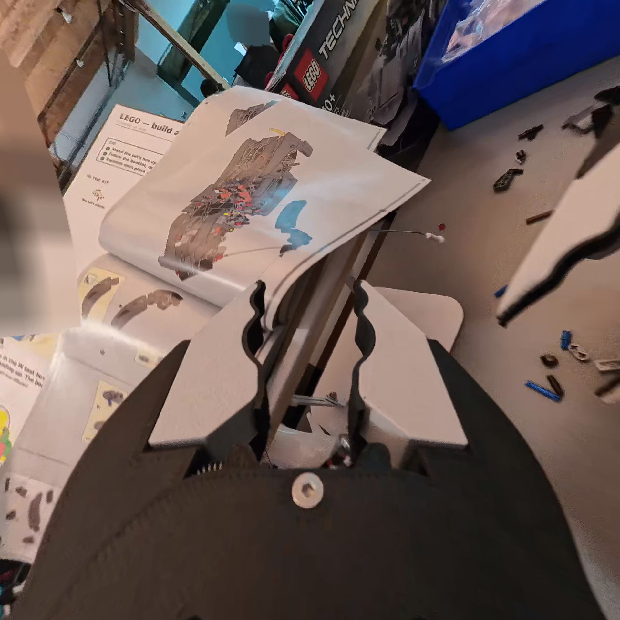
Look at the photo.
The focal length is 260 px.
[request] What's the depth to point [64, 98] in centimeters?
[reply] 474.6 cm
[request] Quick one: point [78, 207] or point [70, 404], which is farther out from the camera?
[reply] Point [78, 207]
[request] What depth would a depth sensor at the camera report for point [483, 117] in centimeters?
[reply] 40.4 cm
[request] Seen from the camera, which is farther off, point [521, 85] or point [27, 378]?
[reply] Point [521, 85]
